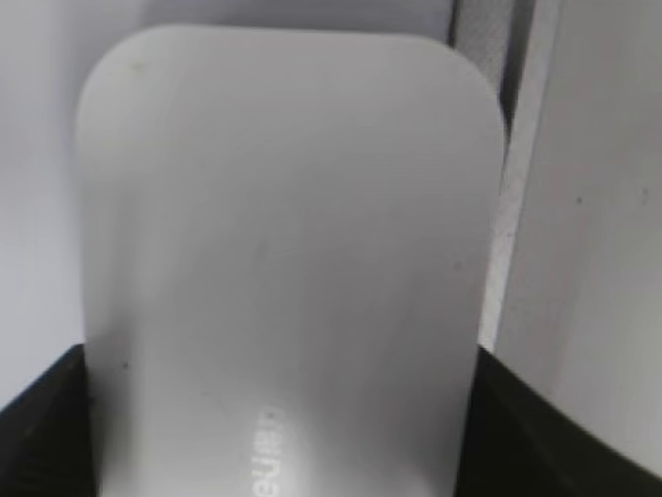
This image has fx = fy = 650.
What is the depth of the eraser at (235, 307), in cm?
9.9
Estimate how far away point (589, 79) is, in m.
0.125
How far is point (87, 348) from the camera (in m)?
0.105
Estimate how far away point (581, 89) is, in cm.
12.6
